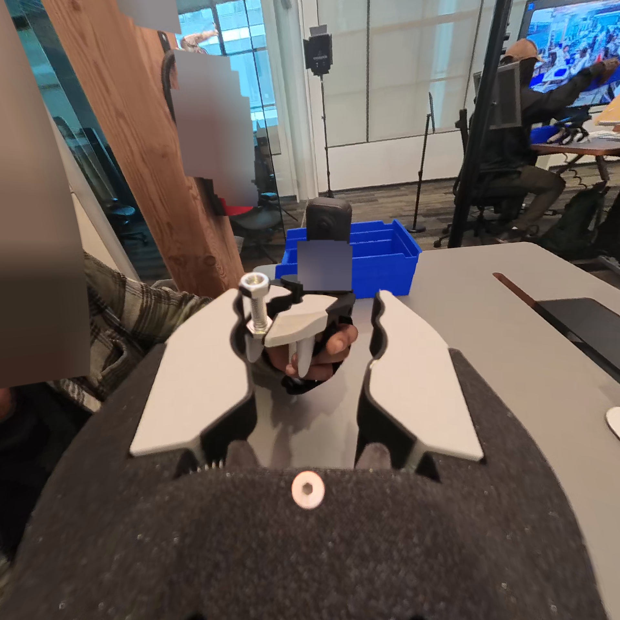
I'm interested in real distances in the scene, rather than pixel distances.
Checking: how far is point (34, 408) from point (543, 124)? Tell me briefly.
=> Somewhere around 10.4 feet.
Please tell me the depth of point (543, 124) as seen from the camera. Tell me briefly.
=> Approximately 6.7 feet.
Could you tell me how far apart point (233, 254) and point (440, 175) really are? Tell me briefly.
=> My estimate is 16.5 feet.
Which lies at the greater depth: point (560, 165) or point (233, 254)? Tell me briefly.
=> That would be point (560, 165).
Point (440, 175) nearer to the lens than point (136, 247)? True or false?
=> false
